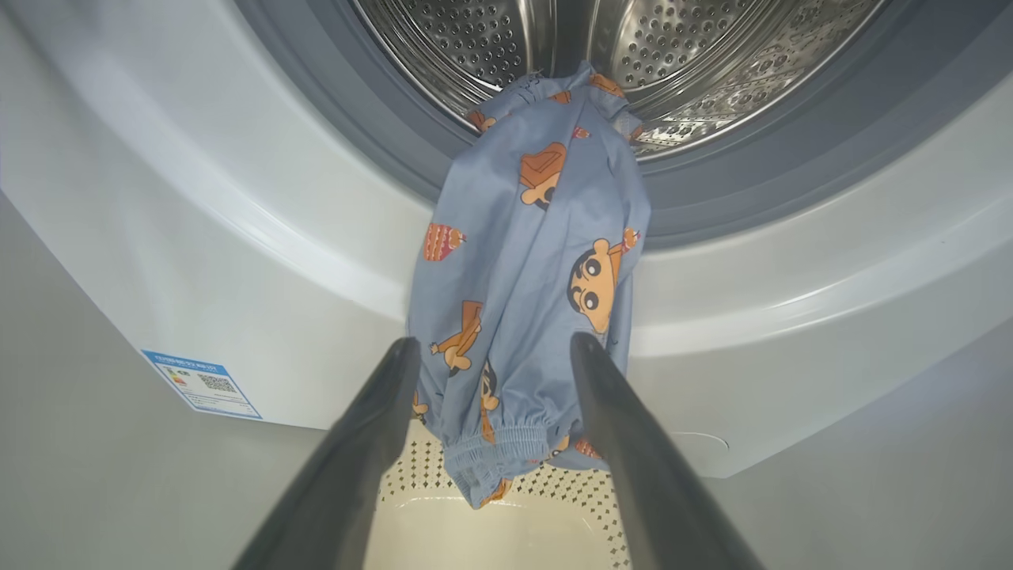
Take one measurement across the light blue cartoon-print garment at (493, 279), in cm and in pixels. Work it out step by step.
Real size: about 11.6 cm
Endpoints: (416, 267), (631, 301)
Size in the image = sqrt((631 - 416)^2 + (301 - 267)^2) = 218 px
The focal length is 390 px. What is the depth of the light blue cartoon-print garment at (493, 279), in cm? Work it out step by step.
Depth = focal length * real size / size in the image = 390 * 11.6 / 218 = 20.8 cm
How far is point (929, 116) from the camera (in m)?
0.162
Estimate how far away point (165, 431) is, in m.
0.376
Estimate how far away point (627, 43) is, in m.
0.481
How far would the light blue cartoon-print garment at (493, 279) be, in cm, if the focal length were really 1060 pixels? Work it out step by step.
Depth = focal length * real size / size in the image = 1060 * 11.6 / 218 = 56.4 cm
